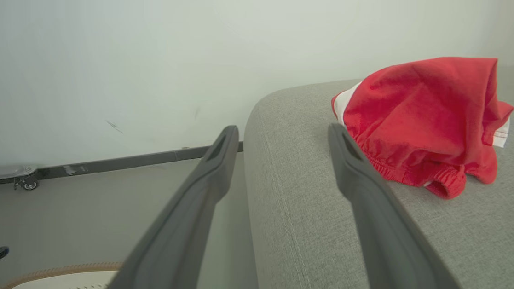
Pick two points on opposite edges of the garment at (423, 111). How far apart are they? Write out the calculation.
Physical span ≈ 12.8 cm
Edges: (407, 63), (452, 198)
Span in pixels = √((452 − 407)² + (198 − 63)²) = 142 px
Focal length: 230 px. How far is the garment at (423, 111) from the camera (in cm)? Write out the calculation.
Depth = focal length × physical span ÷ span in pixels = 230 × 12.8 ÷ 142 = 20.7 cm
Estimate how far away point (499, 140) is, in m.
0.248
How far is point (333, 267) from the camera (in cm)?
20.0
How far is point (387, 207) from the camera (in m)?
0.067
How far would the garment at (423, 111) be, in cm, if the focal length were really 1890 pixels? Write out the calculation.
Depth = focal length × physical span ÷ span in pixels = 1890 × 12.8 ÷ 142 = 170.4 cm
